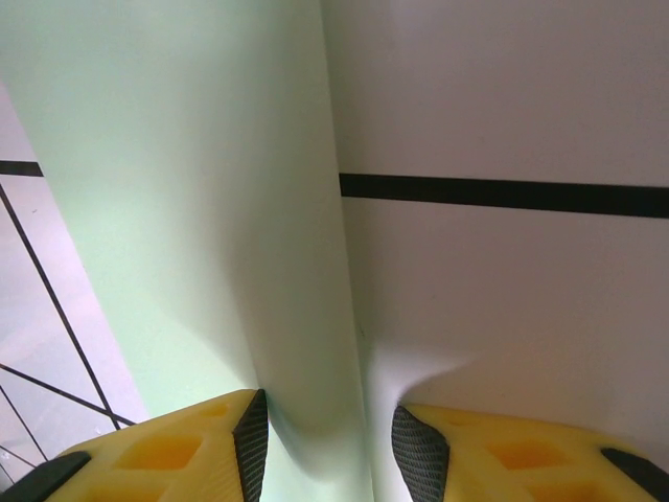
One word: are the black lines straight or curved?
Straight
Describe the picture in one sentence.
Two yellow gripper fingers with black textured pads are close to a pale green sheet lying on a whitish surface with black lines.
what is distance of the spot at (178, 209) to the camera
Roughly 7.7cm.
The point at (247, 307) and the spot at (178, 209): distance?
Straight line: 2.3cm.
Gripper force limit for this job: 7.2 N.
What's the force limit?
7.2 N
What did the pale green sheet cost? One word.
Unknown
